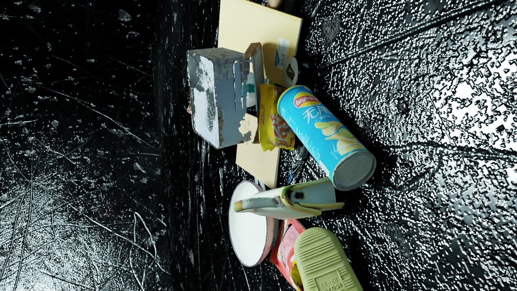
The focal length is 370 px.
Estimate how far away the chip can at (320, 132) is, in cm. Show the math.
Edge pixels: (280, 95), (365, 182)
Actual size across the line of sight ≈ 19.5 cm
Size in the image = √((365 − 280)² + (182 − 95)²) = 122 px
Distance = focal length × actual size / size in the image = 370 × 19.5 / 122 = 59.1 cm
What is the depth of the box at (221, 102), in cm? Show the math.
Edge pixels: (224, 47), (224, 147)
Actual size across the line of sight ≈ 19.8 cm
Size in the image = 147 − 47 = 100 px
Distance = focal length × actual size / size in the image = 370 × 19.8 / 100 = 73.3 cm
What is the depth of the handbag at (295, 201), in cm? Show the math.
Edge pixels: (233, 210), (335, 188)
Actual size across the line of sight ≈ 17.5 cm
Size in the image = √((335 − 233)² + (210 − 188)²) = 104 px
Distance = focal length × actual size / size in the image = 370 × 17.5 / 104 = 62.3 cm
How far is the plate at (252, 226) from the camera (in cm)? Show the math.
Edge pixels: (251, 181), (251, 267)
Actual size across the line of sight ≈ 19.7 cm
Size in the image = 267 − 181 = 86 px
Distance = focal length × actual size / size in the image = 370 × 19.7 / 86 = 84.8 cm
